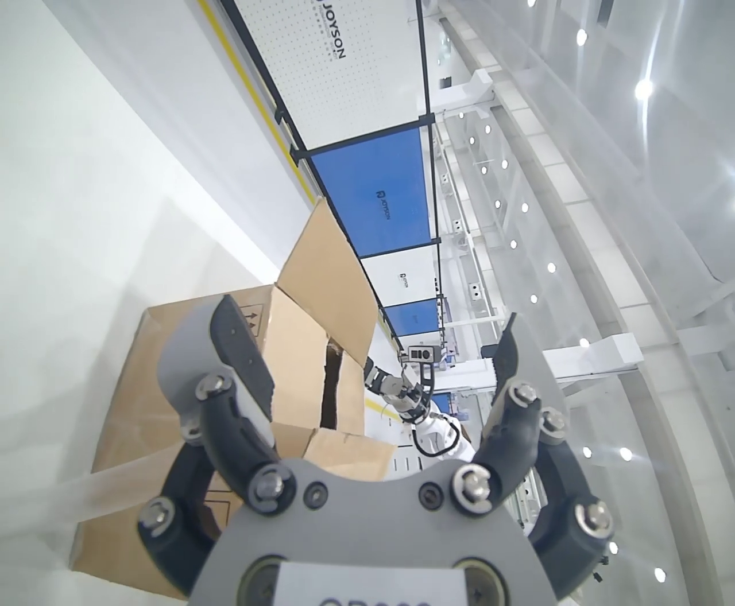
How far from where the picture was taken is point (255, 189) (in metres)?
1.699

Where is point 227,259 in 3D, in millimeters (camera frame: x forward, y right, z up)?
(437, -237, 71)

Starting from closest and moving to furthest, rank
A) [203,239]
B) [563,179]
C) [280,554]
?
[280,554] → [203,239] → [563,179]

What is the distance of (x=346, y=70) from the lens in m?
1.777

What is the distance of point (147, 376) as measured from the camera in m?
0.248

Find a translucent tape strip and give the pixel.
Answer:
[97, 477]

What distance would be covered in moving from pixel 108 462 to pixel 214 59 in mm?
2011

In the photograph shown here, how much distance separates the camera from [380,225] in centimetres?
300.4

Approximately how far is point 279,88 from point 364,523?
2457 mm

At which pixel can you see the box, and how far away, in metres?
[138,406], 0.235 metres

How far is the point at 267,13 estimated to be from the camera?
1488mm

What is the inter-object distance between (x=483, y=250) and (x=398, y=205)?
5214 mm

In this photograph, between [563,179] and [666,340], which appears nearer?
[666,340]

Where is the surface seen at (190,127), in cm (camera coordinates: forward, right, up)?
(122.4, -86.2, 82.4)

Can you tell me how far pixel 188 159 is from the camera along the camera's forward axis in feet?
3.918

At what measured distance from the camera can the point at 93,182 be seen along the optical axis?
256mm

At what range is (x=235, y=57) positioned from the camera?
63.32 inches

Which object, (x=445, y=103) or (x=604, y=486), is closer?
(x=604, y=486)

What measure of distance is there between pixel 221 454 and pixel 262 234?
1845 millimetres
